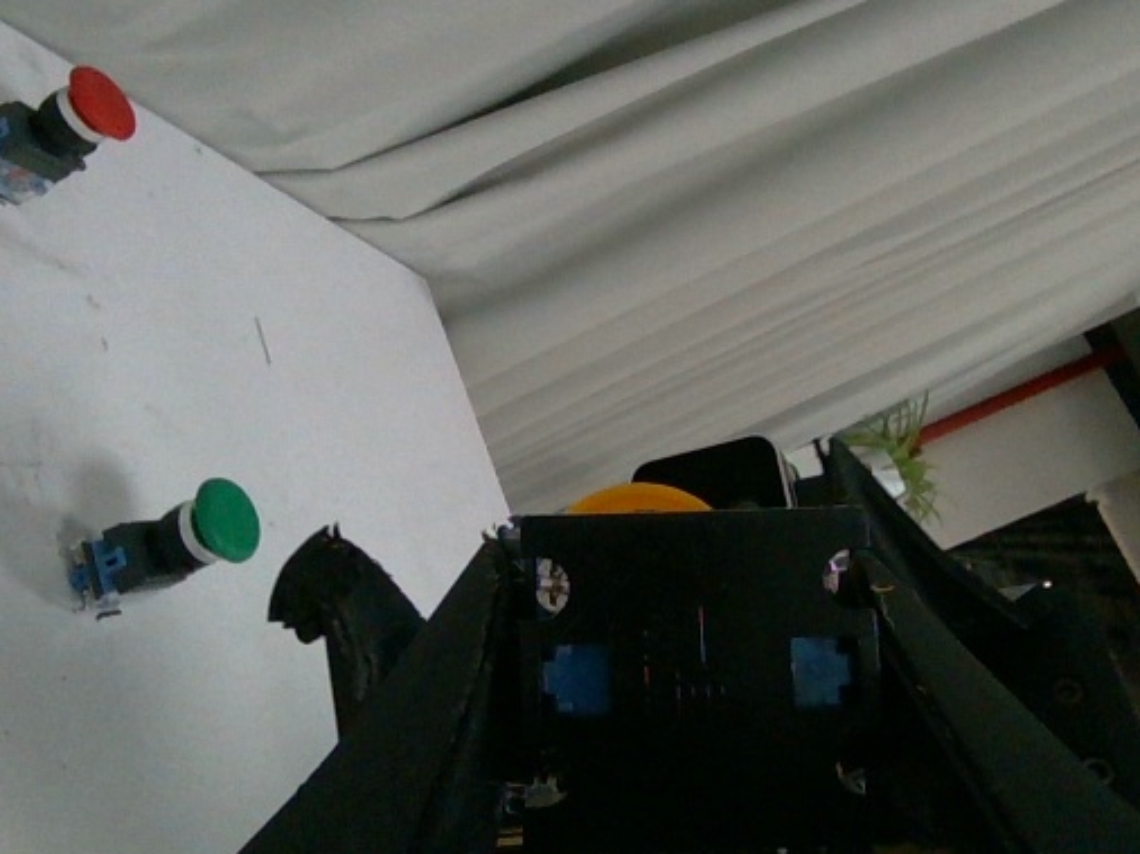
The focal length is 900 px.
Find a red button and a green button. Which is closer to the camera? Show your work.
Red button: at (98, 95), depth ~ 42.7 cm
Green button: at (228, 523), depth ~ 38.3 cm
Depths: 38.3 < 42.7
Answer: green button
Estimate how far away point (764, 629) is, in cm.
8.4
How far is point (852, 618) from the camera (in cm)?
8.4
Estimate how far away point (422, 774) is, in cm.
6.5
